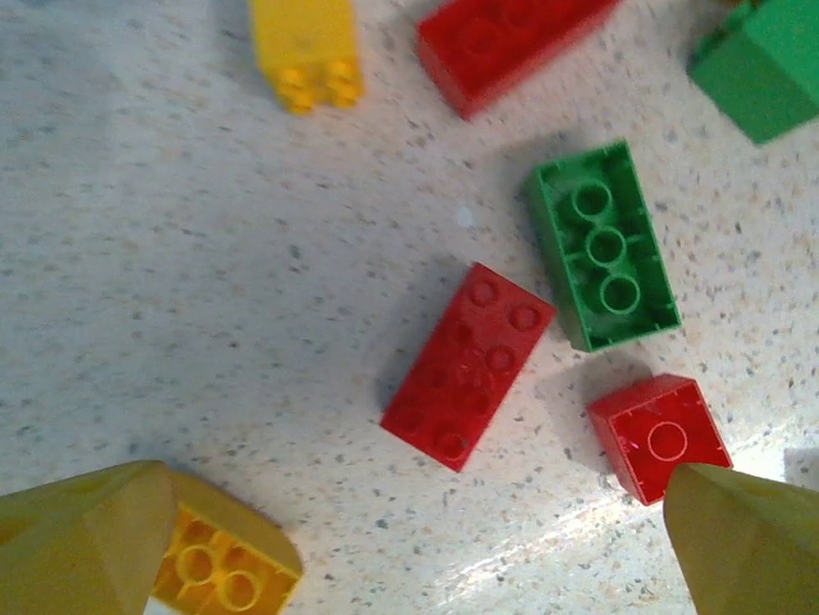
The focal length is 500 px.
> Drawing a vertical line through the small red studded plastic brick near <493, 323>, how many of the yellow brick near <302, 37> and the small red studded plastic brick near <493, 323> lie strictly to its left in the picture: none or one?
One
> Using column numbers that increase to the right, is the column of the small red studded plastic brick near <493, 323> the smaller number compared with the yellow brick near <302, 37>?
No
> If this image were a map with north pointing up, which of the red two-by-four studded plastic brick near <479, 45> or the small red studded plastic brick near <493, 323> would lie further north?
The red two-by-four studded plastic brick
